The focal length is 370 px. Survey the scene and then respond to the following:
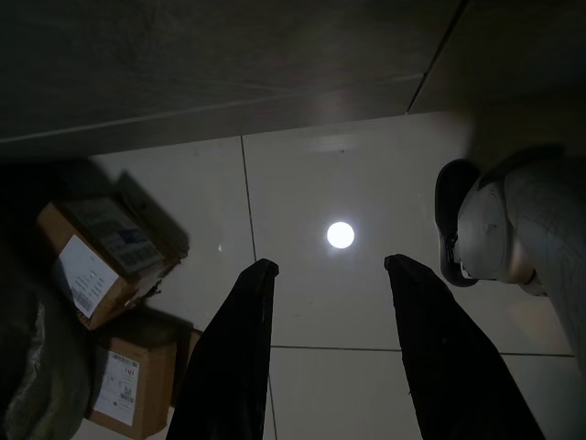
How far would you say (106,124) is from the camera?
1.209 ft

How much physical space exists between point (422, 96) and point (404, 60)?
109 millimetres

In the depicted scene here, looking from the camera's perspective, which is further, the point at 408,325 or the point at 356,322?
the point at 356,322

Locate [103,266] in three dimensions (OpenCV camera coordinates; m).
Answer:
(-0.296, 0.070, 0.568)

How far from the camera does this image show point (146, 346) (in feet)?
2.224

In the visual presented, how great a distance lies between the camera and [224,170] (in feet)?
2.218

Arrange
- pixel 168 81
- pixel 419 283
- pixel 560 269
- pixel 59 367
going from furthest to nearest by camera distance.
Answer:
1. pixel 59 367
2. pixel 168 81
3. pixel 560 269
4. pixel 419 283

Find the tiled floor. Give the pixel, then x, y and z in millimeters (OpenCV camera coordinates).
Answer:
(366, 182), at (116, -62, 617)

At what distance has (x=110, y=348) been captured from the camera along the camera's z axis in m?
0.686

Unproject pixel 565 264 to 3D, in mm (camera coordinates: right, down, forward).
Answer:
(117, 19, 162)

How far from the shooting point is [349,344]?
676mm

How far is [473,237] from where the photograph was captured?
0.319 meters

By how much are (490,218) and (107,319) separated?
23.83 inches

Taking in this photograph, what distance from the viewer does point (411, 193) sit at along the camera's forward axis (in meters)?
0.603

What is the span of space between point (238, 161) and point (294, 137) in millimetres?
111

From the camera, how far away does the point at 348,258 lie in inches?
25.51

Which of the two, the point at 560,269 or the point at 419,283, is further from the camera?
the point at 560,269

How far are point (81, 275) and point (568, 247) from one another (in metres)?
0.625
